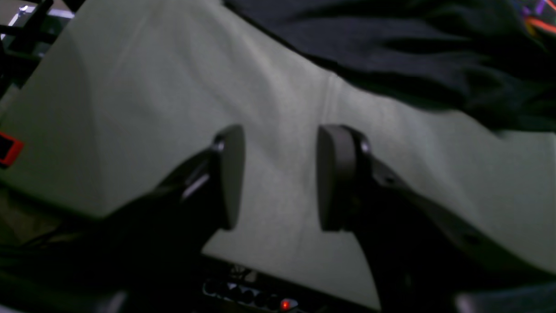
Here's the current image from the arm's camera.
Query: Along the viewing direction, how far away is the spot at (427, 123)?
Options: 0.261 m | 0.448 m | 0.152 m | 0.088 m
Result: 0.261 m
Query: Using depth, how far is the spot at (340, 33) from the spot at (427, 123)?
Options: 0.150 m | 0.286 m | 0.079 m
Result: 0.150 m
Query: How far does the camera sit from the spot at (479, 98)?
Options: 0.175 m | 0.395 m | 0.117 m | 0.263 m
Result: 0.263 m
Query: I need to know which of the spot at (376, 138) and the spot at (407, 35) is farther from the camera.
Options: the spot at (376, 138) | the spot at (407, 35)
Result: the spot at (407, 35)
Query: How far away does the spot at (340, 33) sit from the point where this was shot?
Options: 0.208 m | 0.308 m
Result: 0.308 m
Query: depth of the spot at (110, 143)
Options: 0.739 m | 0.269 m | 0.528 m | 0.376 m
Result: 0.269 m
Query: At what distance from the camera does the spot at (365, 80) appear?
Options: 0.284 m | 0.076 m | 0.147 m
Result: 0.284 m
